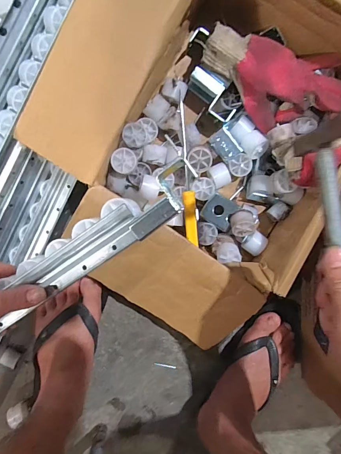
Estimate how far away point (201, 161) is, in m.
0.43
